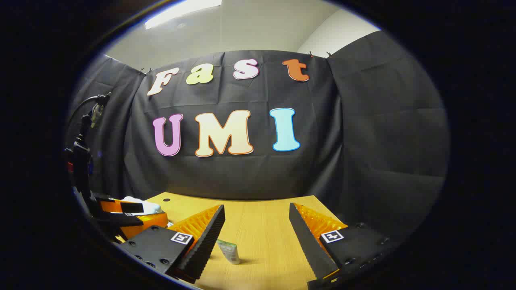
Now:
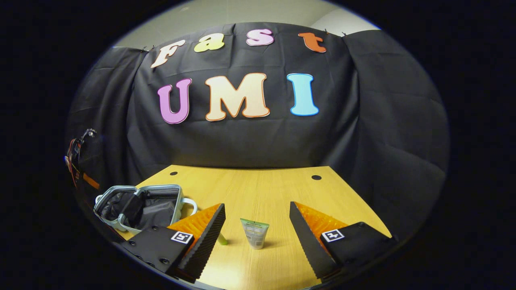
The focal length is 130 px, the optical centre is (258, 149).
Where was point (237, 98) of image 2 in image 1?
[223, 136]
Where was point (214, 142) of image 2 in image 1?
[203, 175]
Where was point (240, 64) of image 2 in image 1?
[226, 100]
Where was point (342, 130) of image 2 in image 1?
[325, 160]
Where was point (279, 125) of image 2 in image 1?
[262, 161]
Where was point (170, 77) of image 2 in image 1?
[164, 109]
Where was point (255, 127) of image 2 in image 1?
[240, 163]
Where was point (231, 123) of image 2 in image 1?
[218, 159]
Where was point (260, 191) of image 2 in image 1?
[243, 222]
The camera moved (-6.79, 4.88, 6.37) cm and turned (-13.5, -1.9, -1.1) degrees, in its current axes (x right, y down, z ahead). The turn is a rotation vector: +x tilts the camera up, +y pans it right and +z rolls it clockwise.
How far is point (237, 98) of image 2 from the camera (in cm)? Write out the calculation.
Same point in image 1: (223, 136)
Lens distortion: too large to triangulate
Depth by eye ≈ 68.8 cm
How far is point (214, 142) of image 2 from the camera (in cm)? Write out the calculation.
Same point in image 1: (203, 175)
Lens distortion: too large to triangulate
Depth by eye ≈ 75.2 cm
